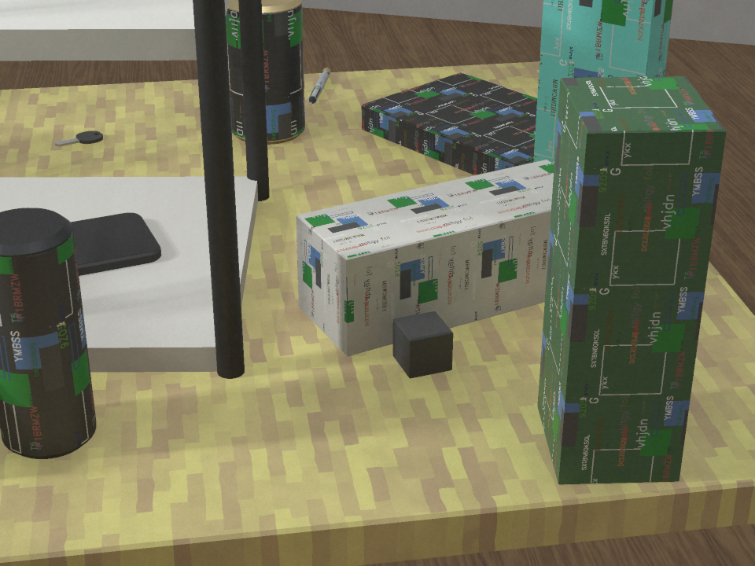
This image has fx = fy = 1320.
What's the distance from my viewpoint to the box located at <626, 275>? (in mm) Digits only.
660
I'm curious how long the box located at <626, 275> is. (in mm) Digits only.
218
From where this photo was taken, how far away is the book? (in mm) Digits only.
1128
